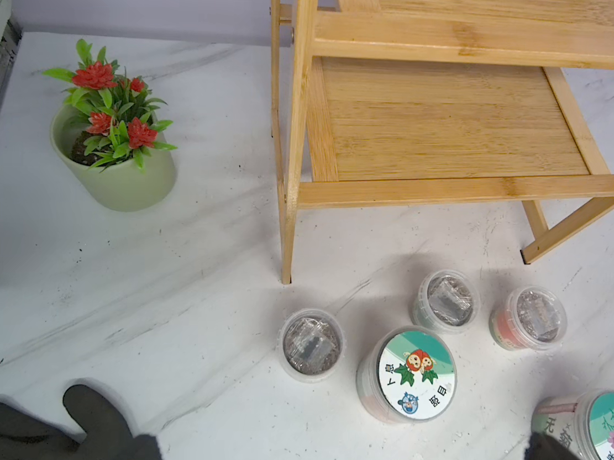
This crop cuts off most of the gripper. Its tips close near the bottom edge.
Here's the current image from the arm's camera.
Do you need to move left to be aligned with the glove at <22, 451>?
yep

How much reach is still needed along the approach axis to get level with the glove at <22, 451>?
Still 155 mm.

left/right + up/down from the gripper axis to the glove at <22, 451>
It's 289 mm left and 215 mm down in the gripper's frame.

